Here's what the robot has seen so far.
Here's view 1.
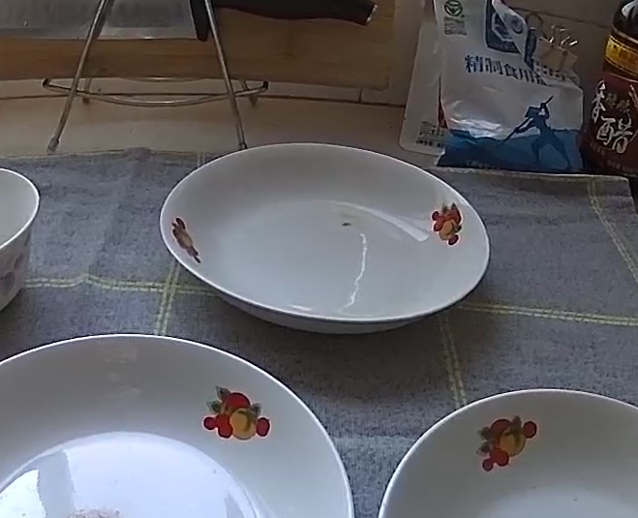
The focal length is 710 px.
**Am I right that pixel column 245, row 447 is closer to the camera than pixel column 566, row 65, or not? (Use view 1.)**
yes

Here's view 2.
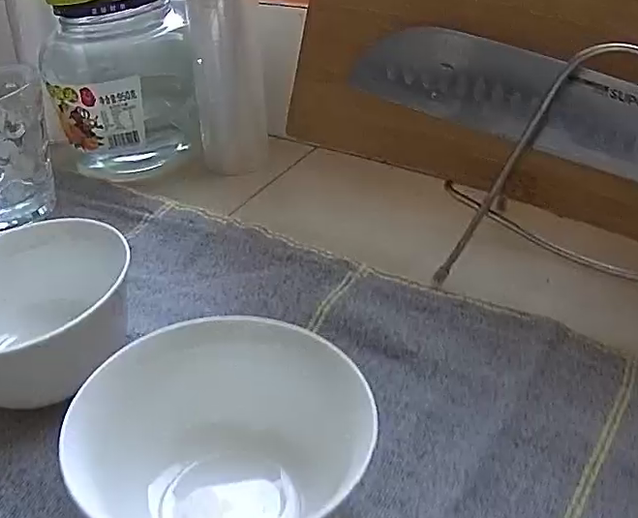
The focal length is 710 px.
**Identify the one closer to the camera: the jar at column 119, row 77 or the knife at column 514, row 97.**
Looking at the jar at column 119, row 77 and the knife at column 514, row 97, what sits nearer the lens is the knife.

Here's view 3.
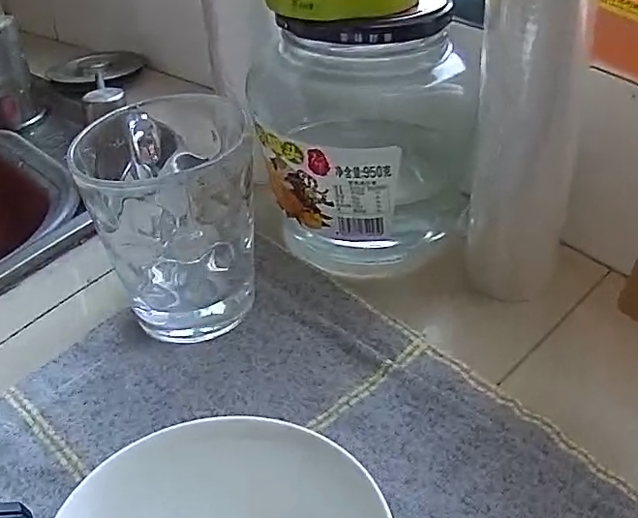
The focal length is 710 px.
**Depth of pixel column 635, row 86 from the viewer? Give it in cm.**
In this image, the depth of pixel column 635, row 86 is roughly 31.6 centimeters.

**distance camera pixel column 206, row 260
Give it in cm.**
From the viewpoint of this photo, pixel column 206, row 260 is 31.2 centimeters away.

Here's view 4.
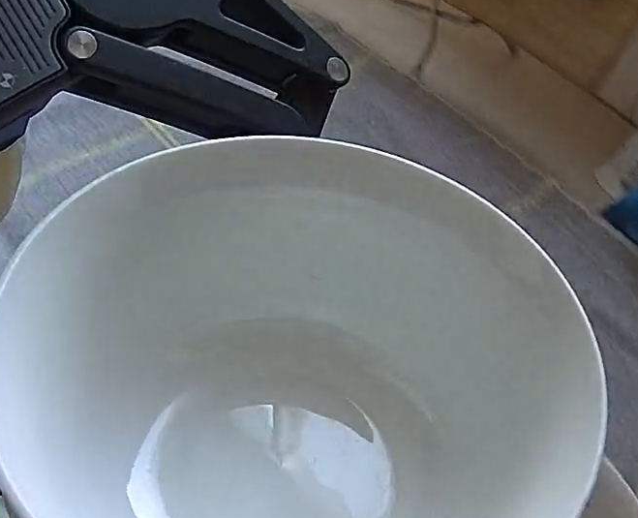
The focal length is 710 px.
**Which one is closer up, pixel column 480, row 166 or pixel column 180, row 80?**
Comparing pixel column 480, row 166 and pixel column 180, row 80, the smaller distance from the camera belongs to pixel column 180, row 80.

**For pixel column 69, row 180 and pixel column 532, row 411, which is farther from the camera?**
In this photo, of pixel column 69, row 180 and pixel column 532, row 411, the more distant one is pixel column 69, row 180.

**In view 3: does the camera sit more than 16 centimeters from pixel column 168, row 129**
yes

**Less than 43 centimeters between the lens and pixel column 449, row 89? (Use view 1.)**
no

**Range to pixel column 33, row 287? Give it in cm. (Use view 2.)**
The picture puts pixel column 33, row 287 at a depth of 36.0 centimeters.

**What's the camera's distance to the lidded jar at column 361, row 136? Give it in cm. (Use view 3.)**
The range from the camera to the lidded jar at column 361, row 136 is 32.3 centimeters.

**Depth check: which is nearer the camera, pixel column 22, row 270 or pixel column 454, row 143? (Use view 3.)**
Of pixel column 22, row 270 and pixel column 454, row 143, nearest the camera position is pixel column 454, row 143.

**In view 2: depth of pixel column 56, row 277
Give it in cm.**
Pixel column 56, row 277 appears at a camera distance of 36.2 centimeters.

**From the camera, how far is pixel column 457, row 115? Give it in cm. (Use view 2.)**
From the lens, pixel column 457, row 115 is about 37.0 centimeters away.

